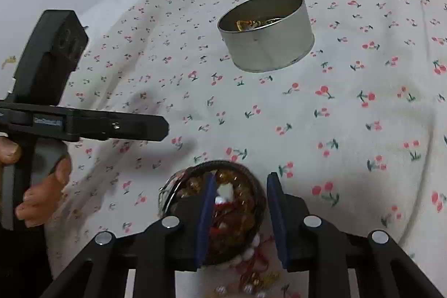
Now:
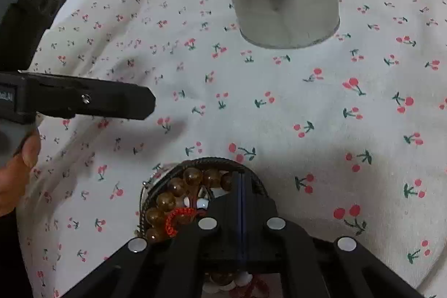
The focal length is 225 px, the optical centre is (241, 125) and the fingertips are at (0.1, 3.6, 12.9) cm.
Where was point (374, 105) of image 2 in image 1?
[341, 104]
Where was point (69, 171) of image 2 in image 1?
[96, 190]
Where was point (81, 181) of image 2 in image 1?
[108, 197]
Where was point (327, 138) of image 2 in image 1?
[302, 134]
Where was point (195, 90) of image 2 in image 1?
[199, 113]
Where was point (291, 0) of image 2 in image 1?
[267, 31]
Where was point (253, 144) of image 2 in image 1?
[245, 146]
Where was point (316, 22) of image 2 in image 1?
[292, 44]
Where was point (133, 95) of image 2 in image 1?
[150, 123]
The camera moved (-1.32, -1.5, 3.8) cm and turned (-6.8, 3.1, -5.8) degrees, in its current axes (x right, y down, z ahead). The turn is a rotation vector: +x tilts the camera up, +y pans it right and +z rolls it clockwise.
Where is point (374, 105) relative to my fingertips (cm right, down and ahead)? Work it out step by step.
Match in image 1: (341, 104)
Lens distortion: too large to triangulate
Depth: about 12.0 cm
Right of the camera: about 8.1 cm
Down from the camera: about -1.2 cm
Offset = (right, down, depth) - fingertips = (8.1, -1.2, 12.0) - (0.1, 3.6, 12.9) = (8.0, -4.8, -0.9) cm
Between the fingers? no
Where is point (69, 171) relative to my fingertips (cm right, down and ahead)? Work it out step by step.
Match in image 1: (96, 190)
Lens distortion: large, but it has little effect on this depth
Without the rotation = (96, 190) rotated by (6.8, -3.1, 5.8) degrees = (77, 148)
Shift in y = 148 - 171 = -23 px
Pixels from centre = 148 - 125 = 23 px
Depth = (focal length * move down - pixels from centre * move ahead) / shift = (225 * (-1.5) - 23 * 3.8) / (-23) = (-337.5 - 87.4) / (-23) = -424.9 / (-23) = 18.5 cm
Right of the camera: about -18.5 cm
Down from the camera: about 4.9 cm
Offset = (right, down, depth) - fingertips = (-18.5, 4.9, 18.5) - (0.1, 3.6, 12.9) = (-18.6, 1.3, 5.6) cm
Between the fingers? no
